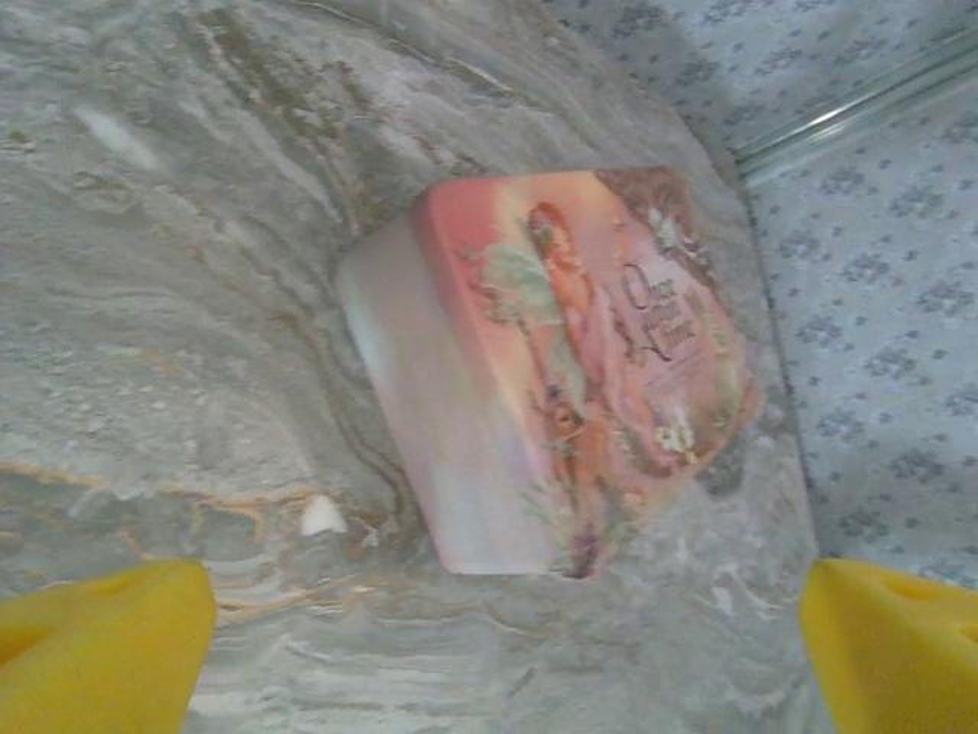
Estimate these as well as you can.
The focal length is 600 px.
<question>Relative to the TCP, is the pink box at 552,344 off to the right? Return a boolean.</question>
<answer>True</answer>
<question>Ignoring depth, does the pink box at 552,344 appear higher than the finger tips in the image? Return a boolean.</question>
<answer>True</answer>
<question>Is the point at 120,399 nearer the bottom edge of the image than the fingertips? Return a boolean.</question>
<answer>False</answer>
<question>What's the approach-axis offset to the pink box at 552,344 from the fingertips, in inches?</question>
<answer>7.1 in</answer>
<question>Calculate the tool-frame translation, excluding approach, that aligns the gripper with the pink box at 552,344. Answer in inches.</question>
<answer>0.9 in to the right, 1.4 in down</answer>
